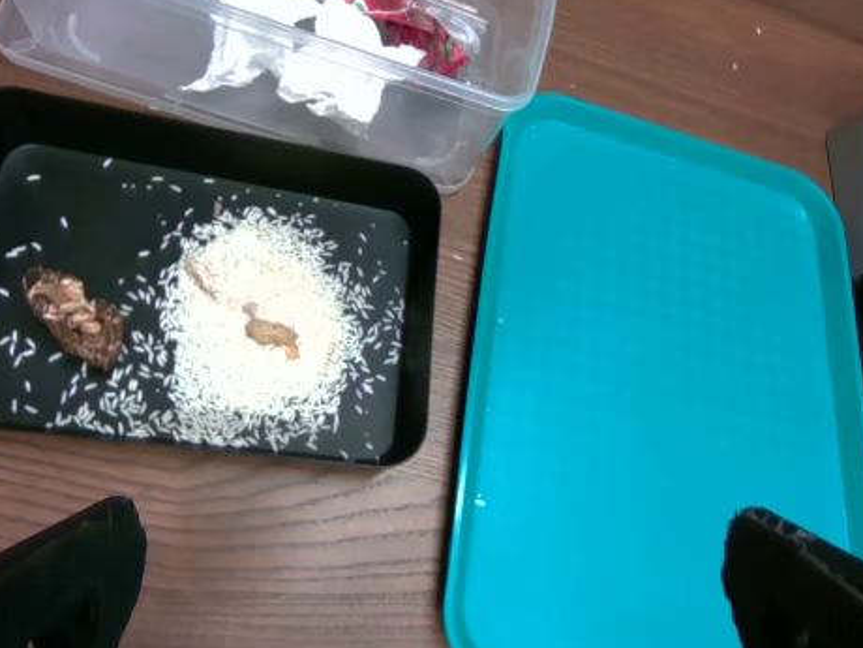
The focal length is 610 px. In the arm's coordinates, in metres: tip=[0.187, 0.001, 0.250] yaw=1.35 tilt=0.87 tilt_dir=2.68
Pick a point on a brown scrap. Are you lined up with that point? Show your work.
Brown scrap: at (83, 322)
Going straight down, the gripper lands at: (301, 548)
Offset right in the image ≈ -0.123 m
Offset up in the image ≈ 0.106 m
Image right, in the arm's axes = (cos(yaw), sin(yaw)) = (cos(1.35), sin(1.35)) = (0.219, 0.976)
Image up, in the arm's axes = (-sin(yaw), cos(yaw)) = (-0.976, 0.219)
Move = offset right · image right + offset up · image up = -0.123 · (0.219, 0.976) + 0.106 · (-0.976, 0.219) = (-0.130, -0.097) m
Target = tip + move = (0.187, 0.001) + (-0.130, -0.097) = (0.057, -0.096) m
Length of the move = √((-0.130)² + (-0.097)²) = 0.162 m
Lined up (within 0.02 m)? 0.162 ≥ 0.02, so no
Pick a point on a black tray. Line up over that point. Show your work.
Black tray: at (25, 134)
Going straight down, the gripper lands at: (301, 548)
Offset right in the image ≈ -0.181 m
Offset up in the image ≈ 0.222 m
Image right, in the arm's axes = (cos(yaw), sin(yaw)) = (cos(1.35), sin(1.35)) = (0.219, 0.976)
Image up, in the arm's axes = (-sin(yaw), cos(yaw)) = (-0.976, 0.219)
Move = offset right · image right + offset up · image up = -0.181 · (0.219, 0.976) + 0.222 · (-0.976, 0.219) = (-0.256, -0.128) m
Target = tip + move = (0.187, 0.001) + (-0.256, -0.128) = (-0.069, -0.127) m
Length of the move = √((-0.256)² + (-0.128)²) = 0.286 m
Lined up before moving (within 0.02 m)? 0.286 ≥ 0.02, so no
